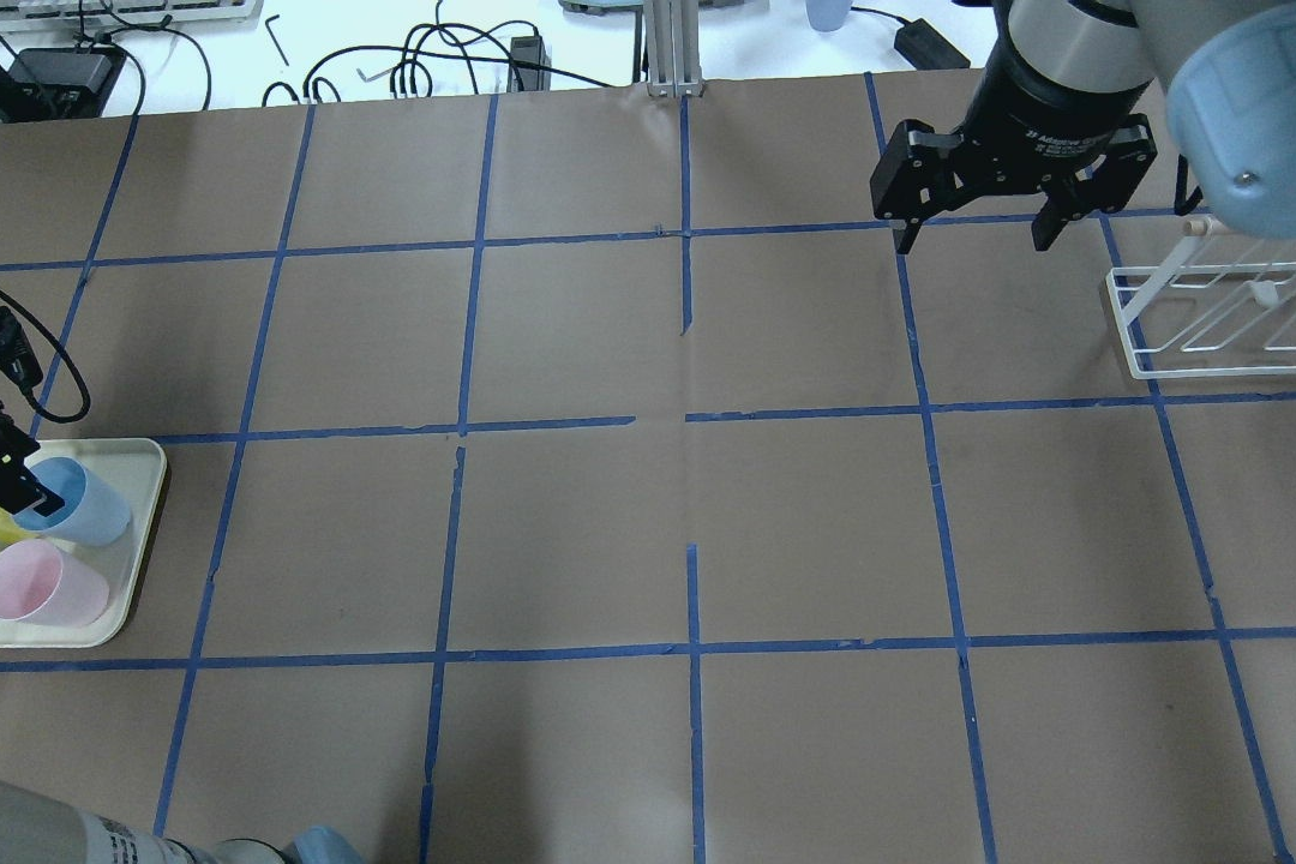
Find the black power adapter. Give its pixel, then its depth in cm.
(917, 41), 117.0 cm
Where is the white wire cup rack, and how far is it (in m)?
(1248, 315), 0.880 m
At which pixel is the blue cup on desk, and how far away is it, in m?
(822, 15), 1.195 m
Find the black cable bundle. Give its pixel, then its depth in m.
(418, 52), 1.188 m
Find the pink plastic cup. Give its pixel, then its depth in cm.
(33, 581), 80.4 cm
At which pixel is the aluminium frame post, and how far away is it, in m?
(673, 59), 1.010 m
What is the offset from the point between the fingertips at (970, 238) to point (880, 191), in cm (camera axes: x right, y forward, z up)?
-7.2, -4.8, 1.8
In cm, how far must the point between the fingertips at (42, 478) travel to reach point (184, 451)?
12.5
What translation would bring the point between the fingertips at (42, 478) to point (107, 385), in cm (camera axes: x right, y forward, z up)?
-2.3, 12.8, 9.7
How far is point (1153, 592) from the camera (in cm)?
78.6
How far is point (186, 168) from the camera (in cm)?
106.9
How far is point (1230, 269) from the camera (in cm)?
90.0
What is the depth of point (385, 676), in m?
0.794
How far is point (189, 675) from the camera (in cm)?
80.1
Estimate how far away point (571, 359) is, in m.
0.920
